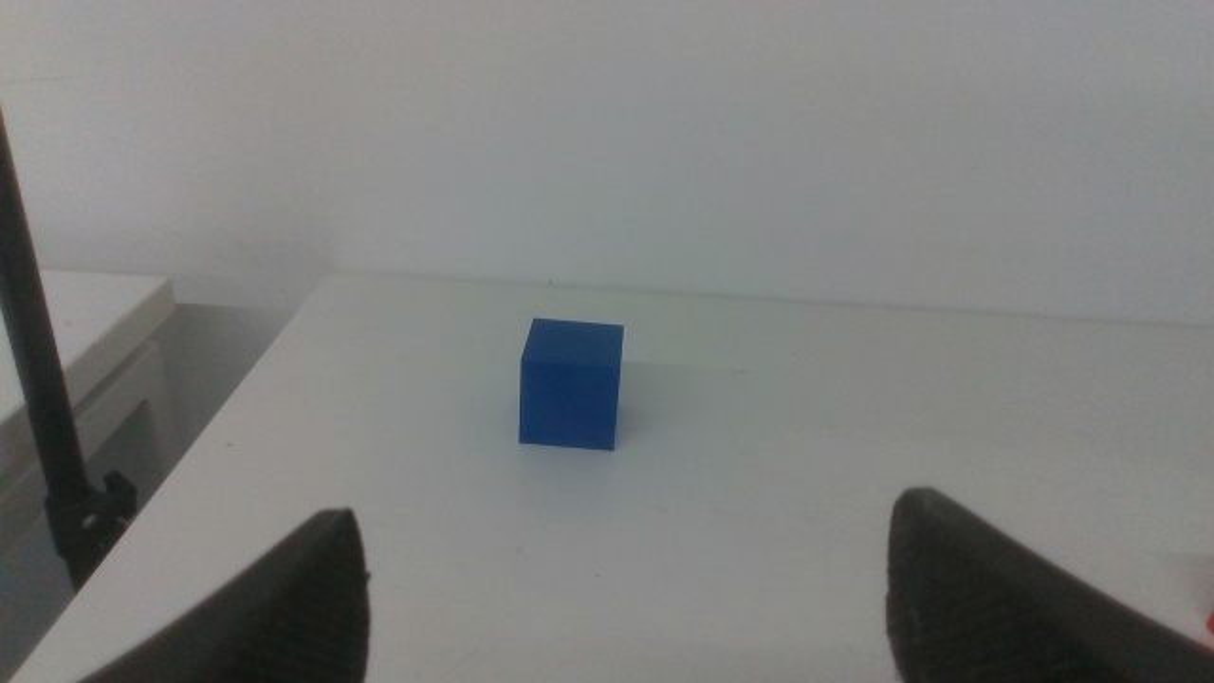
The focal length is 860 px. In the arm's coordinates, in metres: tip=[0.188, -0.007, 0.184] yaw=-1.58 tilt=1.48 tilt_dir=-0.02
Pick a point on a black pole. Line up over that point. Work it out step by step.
Black pole: at (42, 382)
Where the gripper would land: below the image
Error right in the image: about -0.276 m
Error up in the image: about 0.286 m
Image right, in the arm's axes = (cos(yaw), sin(yaw)) = (cos(-1.58), sin(-1.58)) = (-0.009, -1.000)
Image up, in the arm's axes = (-sin(yaw), cos(yaw)) = (1.000, -0.009)
Move = error right * image right + error up * image up = -0.276 * (-0.009, -1.000) + 0.286 * (1.000, -0.009) = (0.288, 0.273) m
Target = tip + move = (0.188, -0.007) + (0.288, 0.273) = (0.476, 0.266) m
Length of the move = sqrt(0.288^2 + 0.273^2) = 0.397 m
Lined up to begin with (within 0.02 m)? 0.397 >= 0.02, so no
